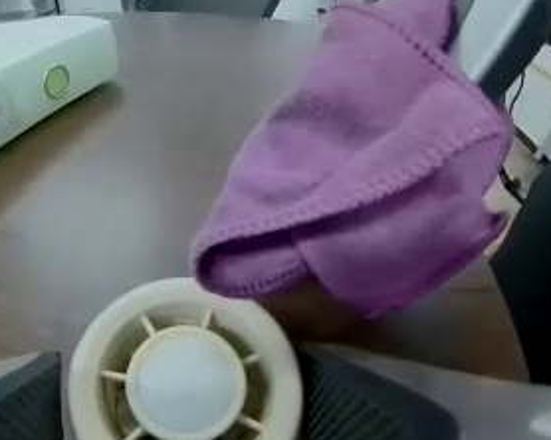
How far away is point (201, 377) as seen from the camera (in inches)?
2.81

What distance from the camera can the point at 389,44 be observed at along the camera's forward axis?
0.085m

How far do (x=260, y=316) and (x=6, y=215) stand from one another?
6.39 inches

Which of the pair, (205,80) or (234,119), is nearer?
(234,119)

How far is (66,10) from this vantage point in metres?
2.028

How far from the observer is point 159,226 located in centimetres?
15.6

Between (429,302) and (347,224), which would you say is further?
(429,302)

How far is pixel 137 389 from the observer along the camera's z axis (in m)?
0.065

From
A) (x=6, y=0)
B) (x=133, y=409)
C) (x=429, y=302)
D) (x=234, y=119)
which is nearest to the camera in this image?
(x=133, y=409)

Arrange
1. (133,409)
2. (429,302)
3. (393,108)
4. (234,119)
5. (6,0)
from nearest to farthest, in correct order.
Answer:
1. (133,409)
2. (393,108)
3. (429,302)
4. (234,119)
5. (6,0)

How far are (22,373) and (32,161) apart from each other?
176 millimetres

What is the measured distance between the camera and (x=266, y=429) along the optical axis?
0.229 ft

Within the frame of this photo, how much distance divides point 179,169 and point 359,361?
0.520 feet

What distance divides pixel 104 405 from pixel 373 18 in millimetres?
138

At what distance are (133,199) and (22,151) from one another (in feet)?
0.359

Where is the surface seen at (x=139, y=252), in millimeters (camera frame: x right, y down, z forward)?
(-69, 18, 143)

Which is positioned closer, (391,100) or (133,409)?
(133,409)

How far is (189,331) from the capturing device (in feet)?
0.250

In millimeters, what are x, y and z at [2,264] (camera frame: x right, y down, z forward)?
(-139, 26, 112)

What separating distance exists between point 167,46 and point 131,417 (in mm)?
423

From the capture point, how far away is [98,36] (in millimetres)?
215

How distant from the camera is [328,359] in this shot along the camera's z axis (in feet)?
0.269

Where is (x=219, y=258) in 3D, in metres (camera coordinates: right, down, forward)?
(-0.016, 0.011, 0.084)
